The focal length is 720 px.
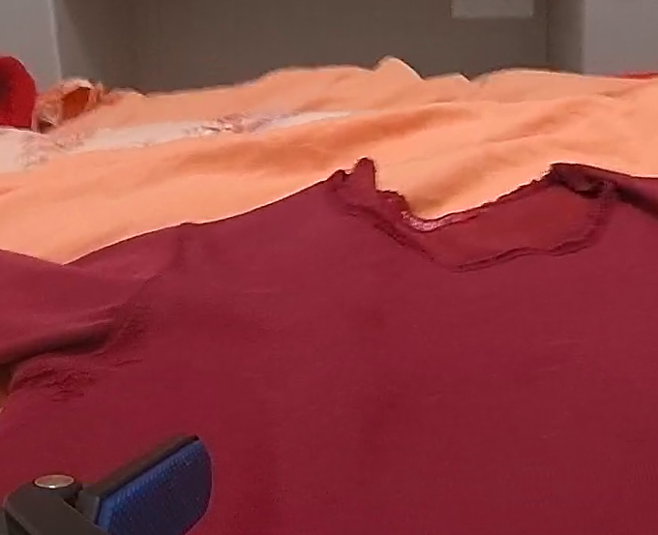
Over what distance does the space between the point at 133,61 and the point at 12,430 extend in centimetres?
214.8

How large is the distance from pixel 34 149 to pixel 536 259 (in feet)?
2.383

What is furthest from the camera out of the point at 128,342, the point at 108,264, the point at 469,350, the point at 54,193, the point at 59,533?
the point at 54,193

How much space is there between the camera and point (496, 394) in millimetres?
263

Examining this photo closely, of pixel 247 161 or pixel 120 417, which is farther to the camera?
pixel 247 161

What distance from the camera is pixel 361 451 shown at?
0.799ft

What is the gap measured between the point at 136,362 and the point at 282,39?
2053 millimetres

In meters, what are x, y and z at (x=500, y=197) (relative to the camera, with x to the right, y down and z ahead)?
(0.103, -0.042, 0.431)

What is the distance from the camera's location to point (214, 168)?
53.9cm

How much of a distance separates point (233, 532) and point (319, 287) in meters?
0.146

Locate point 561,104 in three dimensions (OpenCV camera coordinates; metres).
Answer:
(0.198, -0.143, 0.595)

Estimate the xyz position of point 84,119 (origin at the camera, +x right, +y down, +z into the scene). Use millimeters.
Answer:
(-430, -252, 1197)

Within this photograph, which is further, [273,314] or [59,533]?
[273,314]

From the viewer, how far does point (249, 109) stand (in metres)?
1.088

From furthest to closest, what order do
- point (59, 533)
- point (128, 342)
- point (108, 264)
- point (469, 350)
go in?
point (108, 264), point (128, 342), point (469, 350), point (59, 533)

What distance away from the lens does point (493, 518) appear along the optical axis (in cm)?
20.8

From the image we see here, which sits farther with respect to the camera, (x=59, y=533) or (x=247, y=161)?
(x=247, y=161)

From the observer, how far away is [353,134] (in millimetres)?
564

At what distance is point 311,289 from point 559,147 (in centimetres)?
27.2

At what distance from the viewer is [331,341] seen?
0.301 metres

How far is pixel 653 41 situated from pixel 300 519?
172.1 cm

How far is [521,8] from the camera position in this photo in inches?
82.70

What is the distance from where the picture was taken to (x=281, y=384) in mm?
281
